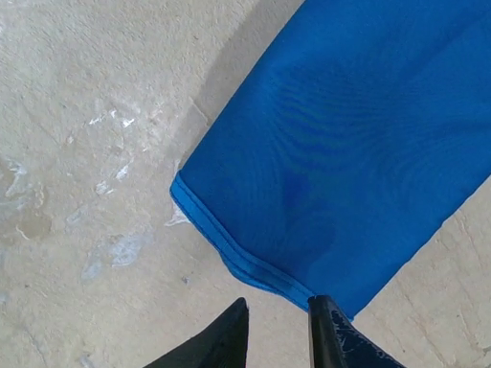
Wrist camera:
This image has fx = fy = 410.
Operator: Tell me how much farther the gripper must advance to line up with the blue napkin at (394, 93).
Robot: 5.6 cm
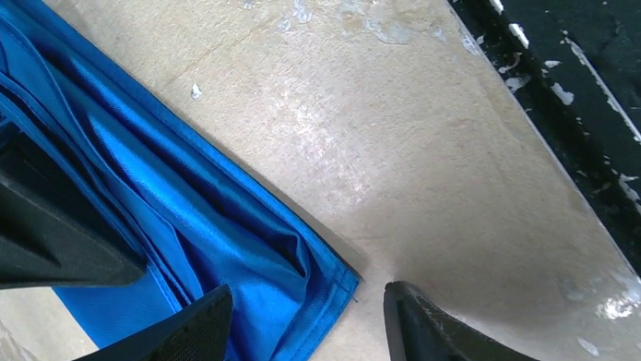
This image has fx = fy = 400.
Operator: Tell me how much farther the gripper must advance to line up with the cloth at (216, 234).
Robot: 3.1 cm
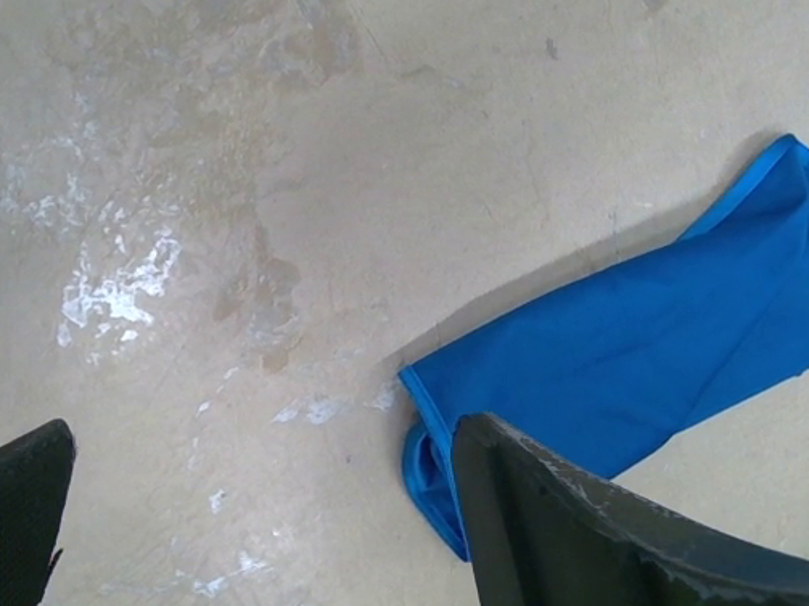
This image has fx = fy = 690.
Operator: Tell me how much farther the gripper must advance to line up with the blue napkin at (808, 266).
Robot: 15.4 cm
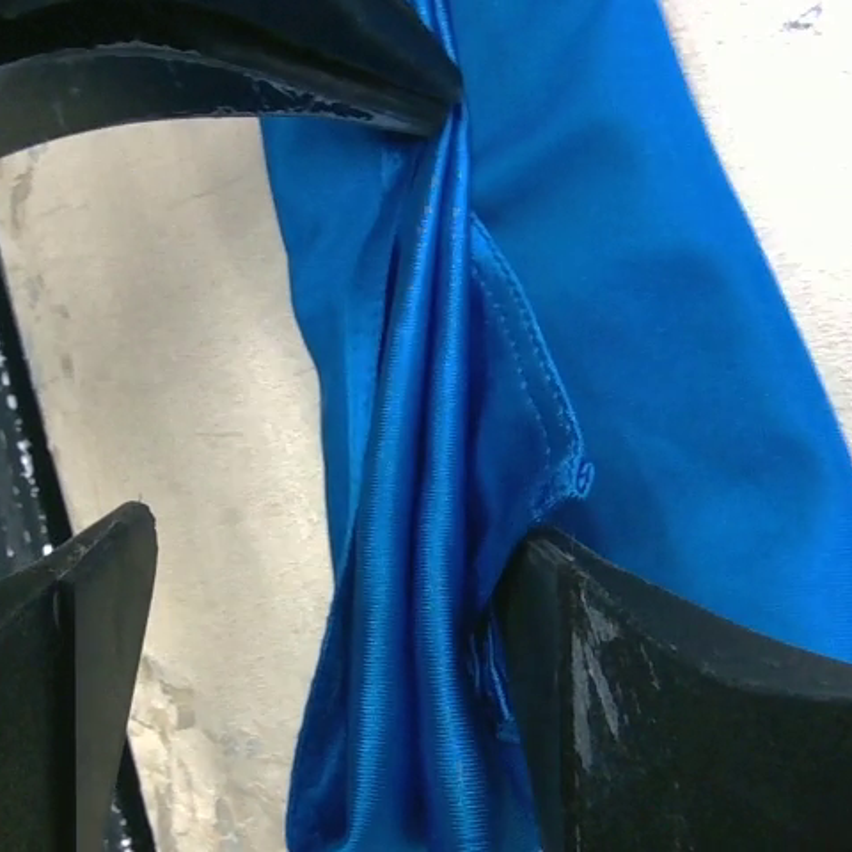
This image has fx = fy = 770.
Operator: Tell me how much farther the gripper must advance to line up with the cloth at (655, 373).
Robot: 2.0 cm
